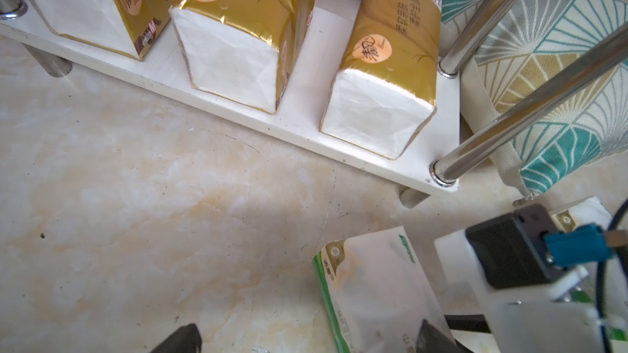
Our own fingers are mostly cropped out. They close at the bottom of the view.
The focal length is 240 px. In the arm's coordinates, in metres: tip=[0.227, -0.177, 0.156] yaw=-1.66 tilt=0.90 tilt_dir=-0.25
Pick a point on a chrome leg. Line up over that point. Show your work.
Chrome leg: at (57, 66)
Where the gripper would land: (274, 323)
Offset right in the image ~ -0.264 m
Offset up in the image ~ 0.259 m
Image right, in the arm's axes = (cos(yaw), sin(yaw)) = (cos(-1.66), sin(-1.66)) = (-0.089, -0.996)
Image up, in the arm's axes = (-sin(yaw), cos(yaw)) = (0.996, -0.089)
Move = offset right * image right + offset up * image up = -0.264 * (-0.089, -0.996) + 0.259 * (0.996, -0.089) = (0.281, 0.240) m
Target = tip + move = (0.227, -0.177) + (0.281, 0.240) = (0.508, 0.063) m
Distance to move = sqrt(0.281**2 + 0.240**2) = 0.370 m
Lined up before moving (within 0.02 m)? 0.370 >= 0.02, so no
